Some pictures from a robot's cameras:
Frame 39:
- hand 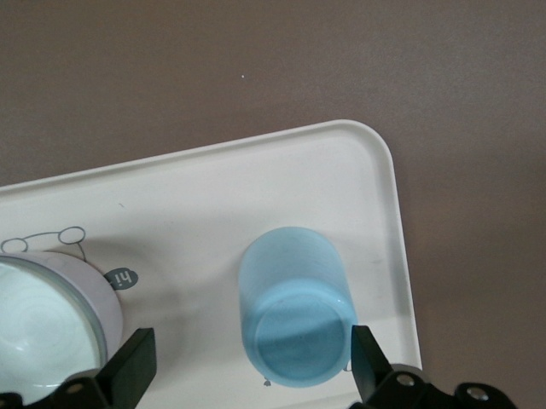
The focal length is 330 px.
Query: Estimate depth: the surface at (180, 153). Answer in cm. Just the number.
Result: 21.8
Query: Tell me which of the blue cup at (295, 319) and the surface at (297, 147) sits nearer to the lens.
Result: blue cup at (295, 319)
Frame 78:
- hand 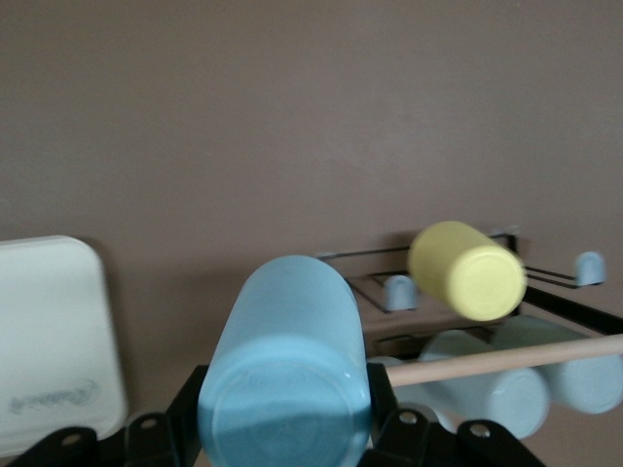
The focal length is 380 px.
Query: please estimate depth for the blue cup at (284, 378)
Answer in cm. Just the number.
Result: 12.7
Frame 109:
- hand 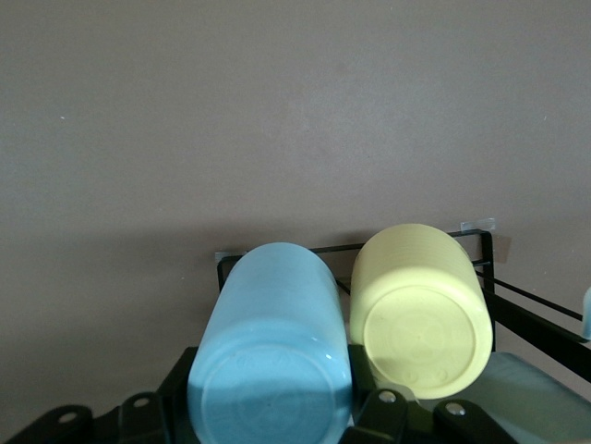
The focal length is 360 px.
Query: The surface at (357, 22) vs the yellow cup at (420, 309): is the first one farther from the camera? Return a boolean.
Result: true
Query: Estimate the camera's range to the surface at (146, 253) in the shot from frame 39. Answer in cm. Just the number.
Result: 23.1
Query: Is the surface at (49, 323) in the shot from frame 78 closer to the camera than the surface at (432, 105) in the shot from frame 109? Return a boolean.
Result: false
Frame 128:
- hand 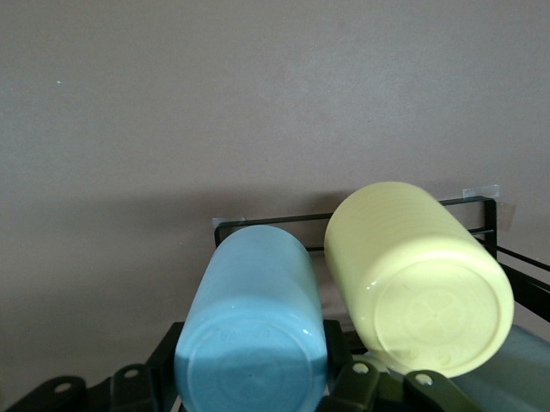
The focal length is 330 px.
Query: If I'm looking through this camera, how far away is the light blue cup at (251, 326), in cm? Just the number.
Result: 12.5
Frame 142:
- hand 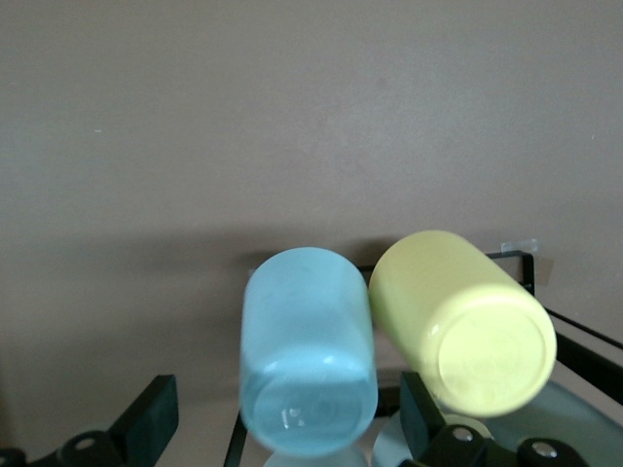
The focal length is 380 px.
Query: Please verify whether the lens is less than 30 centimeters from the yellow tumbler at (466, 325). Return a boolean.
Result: true
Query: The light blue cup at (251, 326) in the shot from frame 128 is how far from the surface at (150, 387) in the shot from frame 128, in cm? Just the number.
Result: 3.8
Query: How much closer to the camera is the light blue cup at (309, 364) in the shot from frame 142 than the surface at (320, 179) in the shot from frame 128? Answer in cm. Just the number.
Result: 11.5
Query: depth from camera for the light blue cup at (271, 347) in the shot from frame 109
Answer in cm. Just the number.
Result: 13.1
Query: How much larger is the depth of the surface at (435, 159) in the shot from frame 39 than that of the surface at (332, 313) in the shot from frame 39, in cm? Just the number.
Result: 7.6
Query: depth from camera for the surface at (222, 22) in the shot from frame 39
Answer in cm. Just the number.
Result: 21.4
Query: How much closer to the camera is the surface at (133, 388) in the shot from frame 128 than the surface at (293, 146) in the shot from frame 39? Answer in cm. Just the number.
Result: 12.1
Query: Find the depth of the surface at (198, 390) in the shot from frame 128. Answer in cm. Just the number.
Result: 12.5
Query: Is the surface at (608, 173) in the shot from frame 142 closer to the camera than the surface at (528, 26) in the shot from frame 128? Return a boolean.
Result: false
